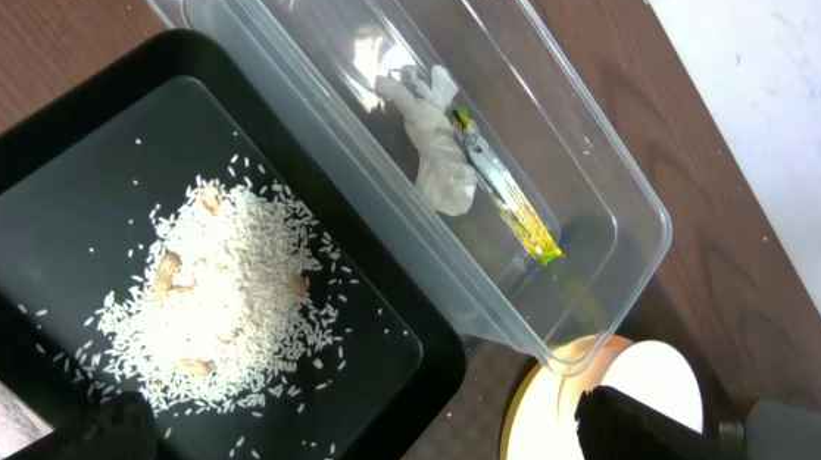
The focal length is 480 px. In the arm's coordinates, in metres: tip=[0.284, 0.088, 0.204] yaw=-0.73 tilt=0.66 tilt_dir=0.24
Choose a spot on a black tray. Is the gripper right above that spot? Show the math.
Black tray: at (40, 199)
Going straight down, the gripper lands at: (218, 324)
Gap right in the image ≈ -0.096 m
Gap up in the image ≈ 0.070 m
Image right, in the arm's axes = (cos(yaw), sin(yaw)) = (cos(-0.73), sin(-0.73)) = (0.745, -0.667)
Image up, in the arm's axes = (-sin(yaw), cos(yaw)) = (0.667, 0.745)
Move = gap right · image right + gap up · image up = -0.096 · (0.745, -0.667) + 0.070 · (0.667, 0.745) = (-0.025, 0.116) m
New position = tip + move = (0.284, 0.088) + (-0.025, 0.116) = (0.259, 0.204) m
Distance to move = √((-0.025)² + 0.116²) = 0.119 m
Lined up (within 0.02 m)? 0.119 ≥ 0.02, so no
